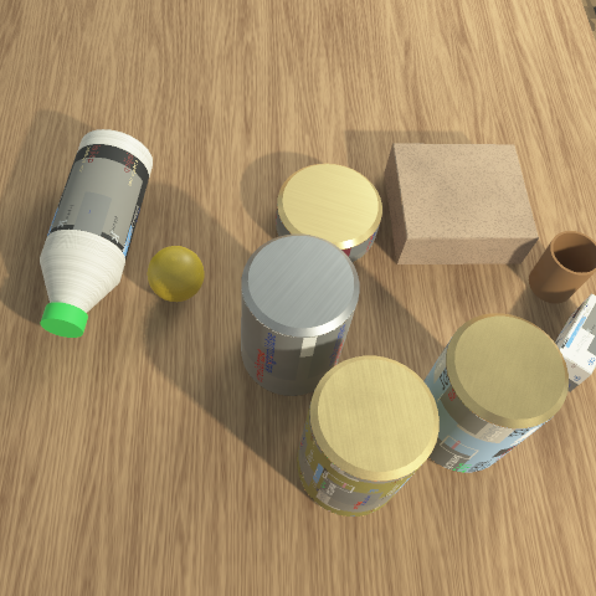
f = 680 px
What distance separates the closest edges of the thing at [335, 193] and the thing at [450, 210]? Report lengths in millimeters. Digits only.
14
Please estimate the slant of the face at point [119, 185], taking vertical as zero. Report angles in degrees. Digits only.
53
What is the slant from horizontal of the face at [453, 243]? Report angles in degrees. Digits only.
88
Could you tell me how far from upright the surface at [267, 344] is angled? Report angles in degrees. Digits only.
0
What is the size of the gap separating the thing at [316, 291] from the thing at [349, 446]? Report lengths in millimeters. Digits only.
20
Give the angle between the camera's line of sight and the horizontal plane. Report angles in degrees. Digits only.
61
